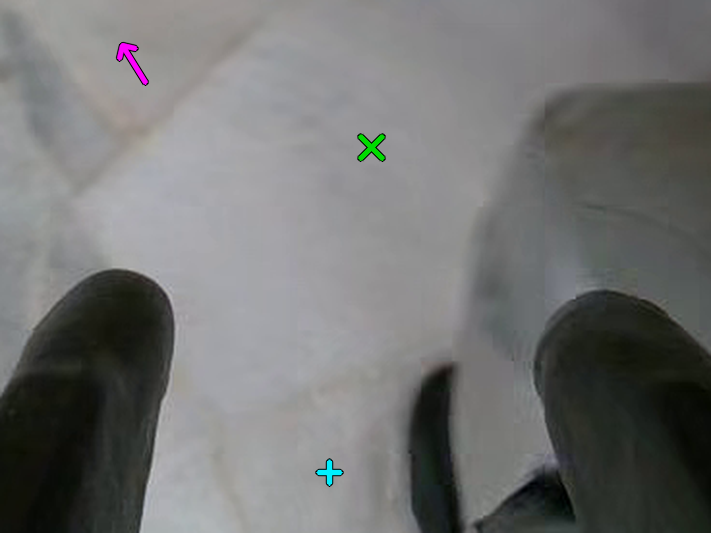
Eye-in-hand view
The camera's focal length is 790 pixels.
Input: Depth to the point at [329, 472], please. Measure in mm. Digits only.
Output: 523
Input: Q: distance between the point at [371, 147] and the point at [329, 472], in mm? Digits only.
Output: 221
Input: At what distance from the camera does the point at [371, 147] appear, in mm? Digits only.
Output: 539
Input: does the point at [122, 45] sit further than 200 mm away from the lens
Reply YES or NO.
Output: YES
